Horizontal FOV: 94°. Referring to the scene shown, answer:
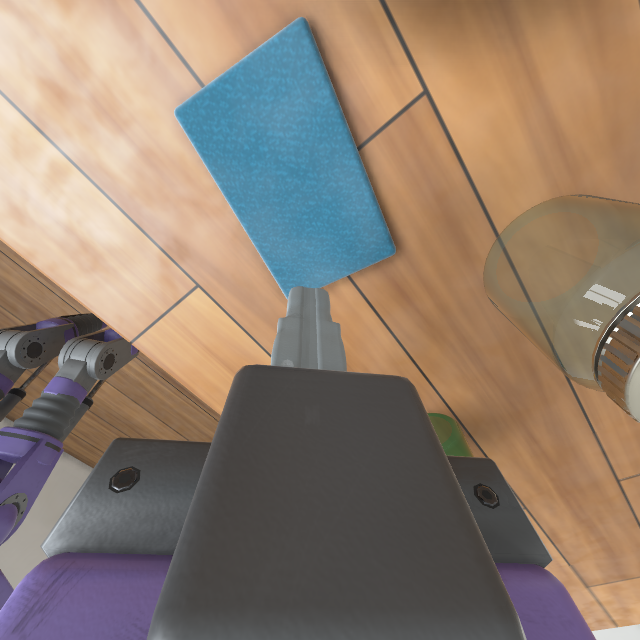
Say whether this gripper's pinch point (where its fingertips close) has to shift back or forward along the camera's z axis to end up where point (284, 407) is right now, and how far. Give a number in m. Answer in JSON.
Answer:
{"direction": "back", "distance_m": 0.126}

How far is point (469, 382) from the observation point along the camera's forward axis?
271 millimetres

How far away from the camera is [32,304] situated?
1.174 m

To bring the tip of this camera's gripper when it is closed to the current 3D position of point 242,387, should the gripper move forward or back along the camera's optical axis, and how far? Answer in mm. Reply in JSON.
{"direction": "back", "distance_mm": 123}

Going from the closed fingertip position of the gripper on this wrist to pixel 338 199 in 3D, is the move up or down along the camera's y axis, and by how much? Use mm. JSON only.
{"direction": "up", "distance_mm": 67}

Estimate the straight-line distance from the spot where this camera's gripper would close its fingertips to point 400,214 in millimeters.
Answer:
93

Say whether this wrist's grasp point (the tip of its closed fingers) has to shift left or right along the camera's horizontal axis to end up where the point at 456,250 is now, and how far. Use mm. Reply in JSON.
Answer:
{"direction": "right", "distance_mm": 105}

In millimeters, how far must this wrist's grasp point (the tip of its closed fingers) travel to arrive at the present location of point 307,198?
72

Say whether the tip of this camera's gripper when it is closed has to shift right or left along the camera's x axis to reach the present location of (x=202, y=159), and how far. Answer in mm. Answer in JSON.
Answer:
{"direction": "left", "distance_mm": 67}

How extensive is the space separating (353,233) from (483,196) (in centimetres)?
8.8

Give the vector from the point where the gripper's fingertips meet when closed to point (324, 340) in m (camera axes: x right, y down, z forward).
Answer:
(0.008, 0.019, -0.051)

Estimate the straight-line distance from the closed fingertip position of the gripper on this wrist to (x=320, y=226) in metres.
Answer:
0.062

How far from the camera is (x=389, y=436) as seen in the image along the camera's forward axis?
0.040 metres

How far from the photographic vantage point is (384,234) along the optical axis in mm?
201

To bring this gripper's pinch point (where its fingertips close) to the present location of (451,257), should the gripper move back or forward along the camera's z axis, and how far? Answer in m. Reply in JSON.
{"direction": "forward", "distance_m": 0.047}

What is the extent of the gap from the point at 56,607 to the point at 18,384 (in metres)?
1.966

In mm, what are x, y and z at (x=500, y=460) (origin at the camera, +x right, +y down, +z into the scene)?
(196, 153, 321)

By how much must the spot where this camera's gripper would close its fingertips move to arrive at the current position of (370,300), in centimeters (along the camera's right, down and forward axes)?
(4.7, -0.5, 6.7)

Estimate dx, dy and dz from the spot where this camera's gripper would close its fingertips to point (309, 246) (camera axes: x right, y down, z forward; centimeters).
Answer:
(-0.1, -4.1, 4.0)

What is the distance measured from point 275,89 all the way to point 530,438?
37.3cm
